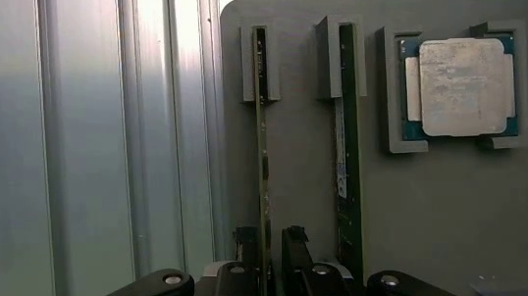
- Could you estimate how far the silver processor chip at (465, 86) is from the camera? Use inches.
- 6.6 in.
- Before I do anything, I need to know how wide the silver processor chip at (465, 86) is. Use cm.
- 4.1 cm.
